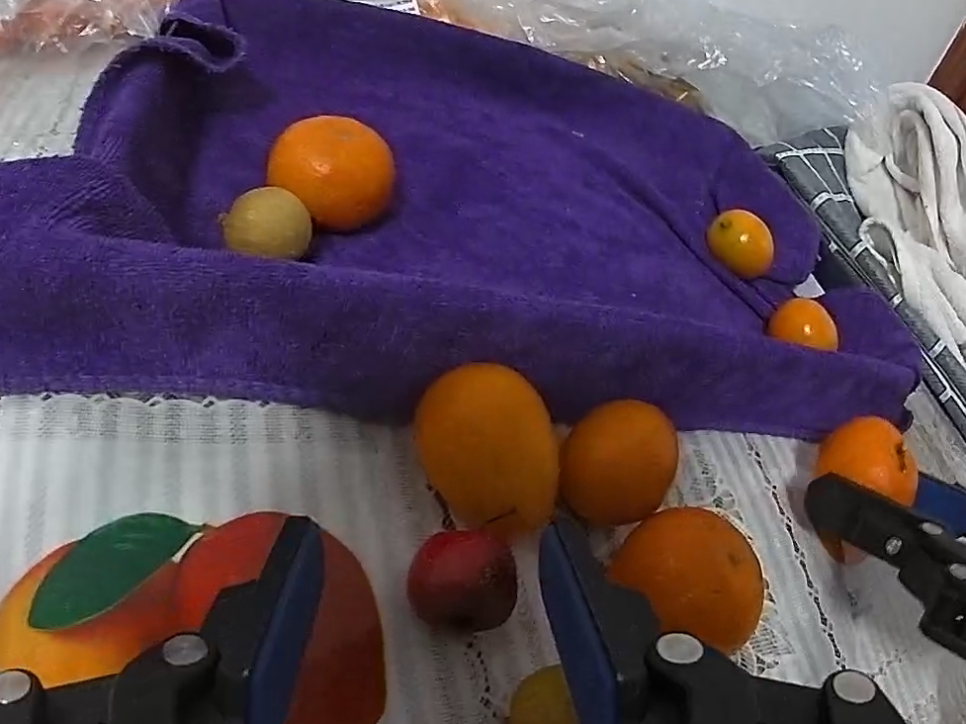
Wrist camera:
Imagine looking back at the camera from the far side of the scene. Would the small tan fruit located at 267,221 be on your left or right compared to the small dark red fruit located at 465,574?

Right

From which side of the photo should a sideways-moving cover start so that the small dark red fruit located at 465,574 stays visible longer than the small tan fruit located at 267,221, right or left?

Left

